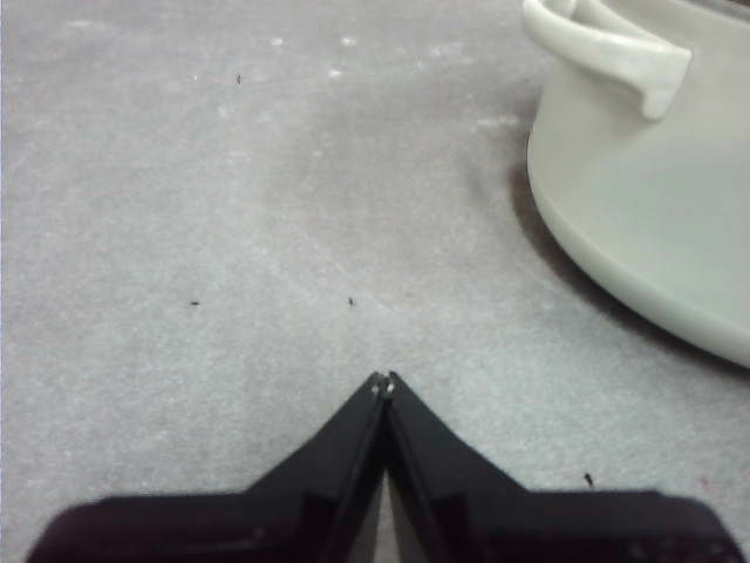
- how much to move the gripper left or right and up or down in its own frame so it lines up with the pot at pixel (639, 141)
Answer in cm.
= 9.3 to the right and 5.2 up
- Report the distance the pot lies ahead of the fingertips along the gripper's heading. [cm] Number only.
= 8.5
